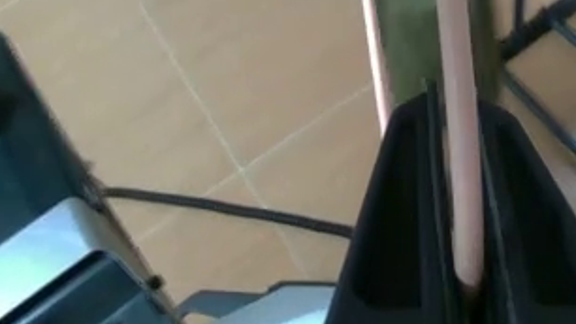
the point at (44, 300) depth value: 17 inches.
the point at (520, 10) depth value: 45 inches.
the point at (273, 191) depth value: 47 inches.
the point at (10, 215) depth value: 18 inches.
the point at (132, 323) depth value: 17 inches.
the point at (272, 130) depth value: 49 inches.
